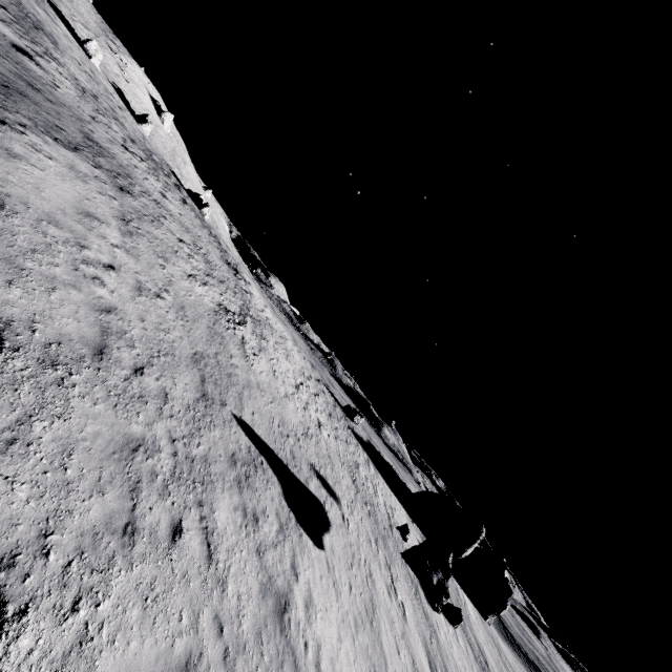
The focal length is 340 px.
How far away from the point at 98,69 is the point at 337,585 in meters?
62.2

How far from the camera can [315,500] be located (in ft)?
50.4

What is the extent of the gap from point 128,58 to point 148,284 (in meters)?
79.3

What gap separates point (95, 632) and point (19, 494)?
221 centimetres

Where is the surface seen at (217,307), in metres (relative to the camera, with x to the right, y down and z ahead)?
(-6.32, -1.55, 17.98)

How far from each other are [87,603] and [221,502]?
4.23 meters

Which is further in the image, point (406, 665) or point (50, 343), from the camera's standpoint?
point (406, 665)

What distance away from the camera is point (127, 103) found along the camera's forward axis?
166 feet

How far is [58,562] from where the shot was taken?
4746mm

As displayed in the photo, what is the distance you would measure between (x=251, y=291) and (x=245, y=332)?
39.3ft

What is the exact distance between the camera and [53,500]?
16.9 ft

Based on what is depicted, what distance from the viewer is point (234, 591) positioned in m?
7.58

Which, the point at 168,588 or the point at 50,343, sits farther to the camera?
the point at 50,343

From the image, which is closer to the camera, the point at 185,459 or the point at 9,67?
the point at 185,459

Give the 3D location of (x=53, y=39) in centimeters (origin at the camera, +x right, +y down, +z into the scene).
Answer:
(-1758, -1843, 2088)

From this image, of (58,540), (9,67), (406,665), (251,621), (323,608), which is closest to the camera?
(58,540)

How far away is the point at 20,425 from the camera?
5348 millimetres

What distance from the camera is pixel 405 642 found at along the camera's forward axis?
1596cm

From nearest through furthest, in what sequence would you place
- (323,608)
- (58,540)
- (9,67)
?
(58,540) → (323,608) → (9,67)

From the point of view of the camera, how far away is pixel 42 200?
9.31 m

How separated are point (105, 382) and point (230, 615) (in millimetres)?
5712

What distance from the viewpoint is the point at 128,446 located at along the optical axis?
7090 mm

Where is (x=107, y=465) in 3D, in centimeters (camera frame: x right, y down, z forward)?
(-434, 246, 639)
